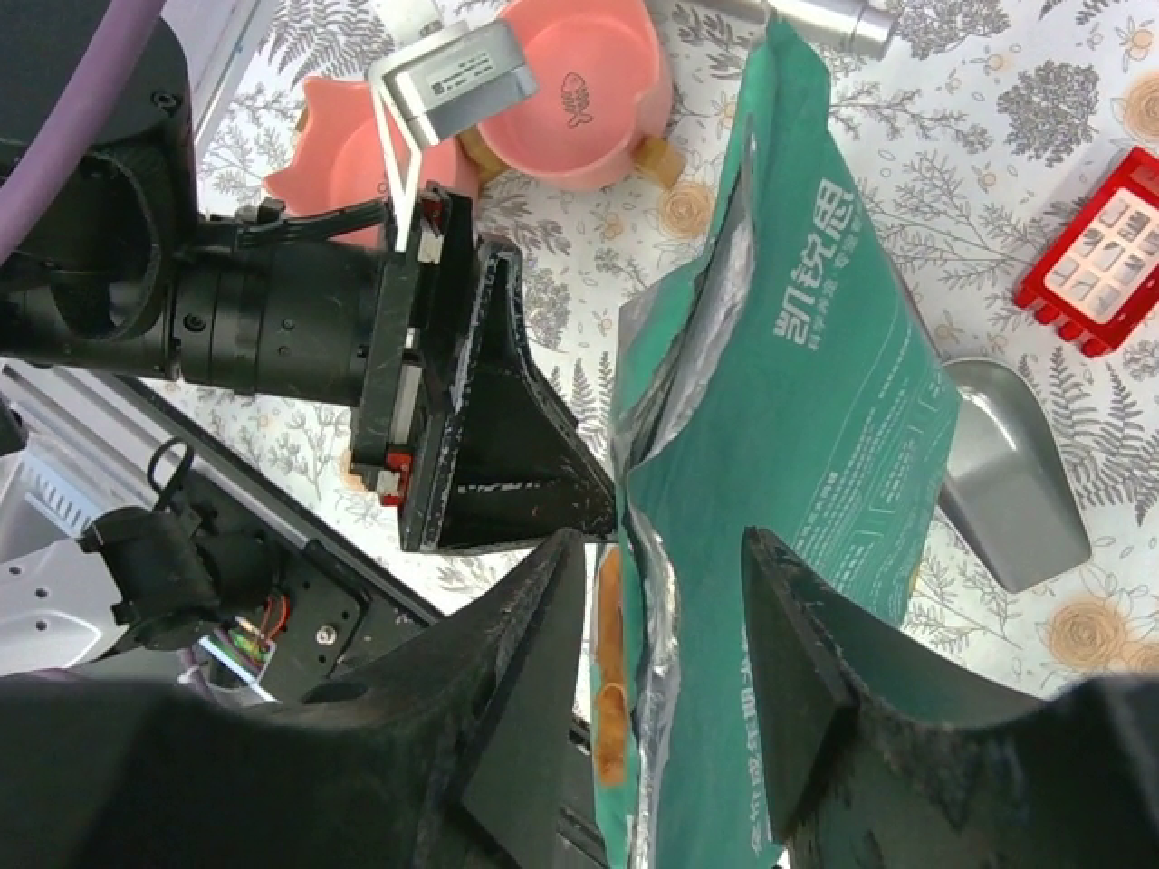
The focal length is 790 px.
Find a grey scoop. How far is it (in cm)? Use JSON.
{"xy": [1000, 475], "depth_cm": 47.2}
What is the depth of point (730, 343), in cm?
17.1
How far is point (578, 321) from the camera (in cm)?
54.6
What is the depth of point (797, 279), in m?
0.186
